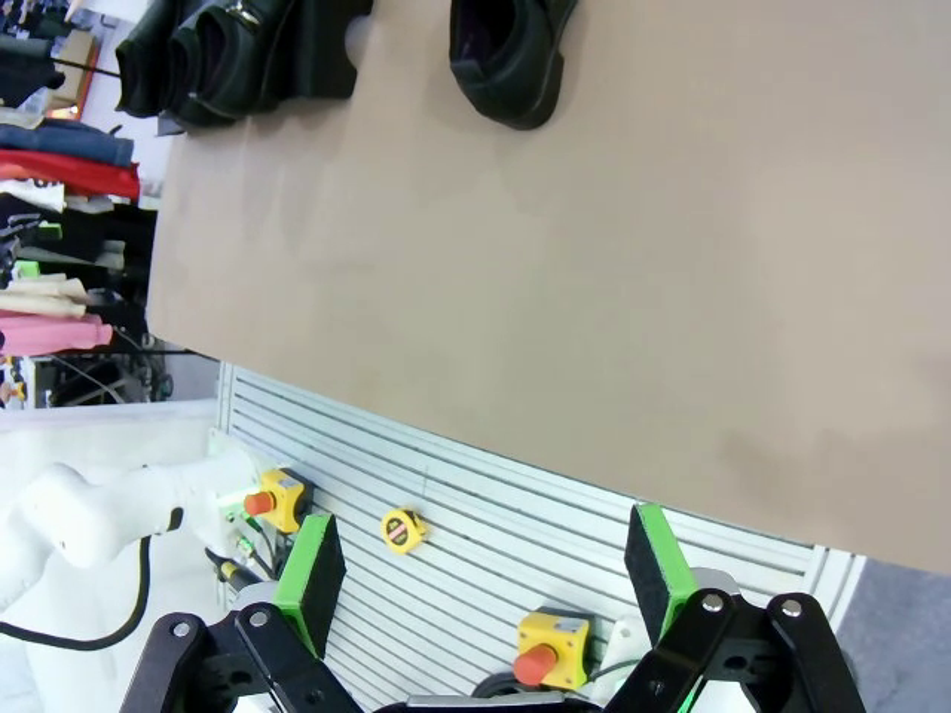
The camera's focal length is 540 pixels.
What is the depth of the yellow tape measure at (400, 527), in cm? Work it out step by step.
Real span ≈ 6.2 cm
Opposite edges: (386, 513), (418, 545)
Span in pixels = sqrt((418 - 386)^2 + (545 - 513)^2) = 45 px
Depth = focal length * real span / span in pixels = 540 * 6.2 / 45 = 74.4 cm
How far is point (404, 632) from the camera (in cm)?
73.3
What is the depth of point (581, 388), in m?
0.432
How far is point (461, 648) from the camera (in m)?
0.676
